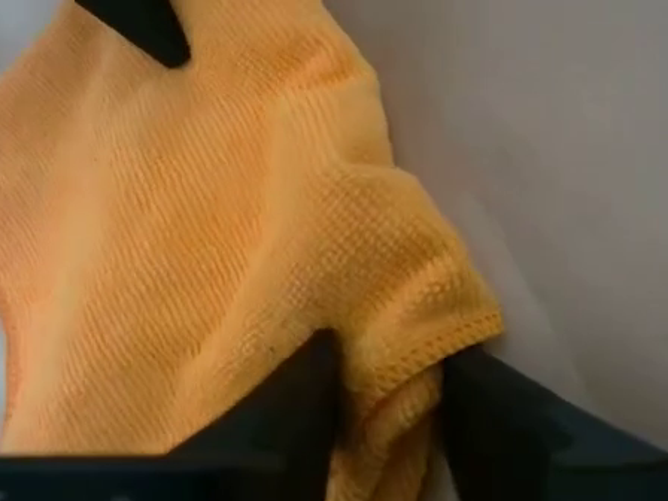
Question: For this frame, decide whether the end effector is aligned with the orange towel at column 185, row 215 to within 30 mm. Answer in JSON.
Answer: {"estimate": false}

Question: What's the depth to the orange towel at column 185, row 215, in mm? Answer in JSON.
Answer: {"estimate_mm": 133}

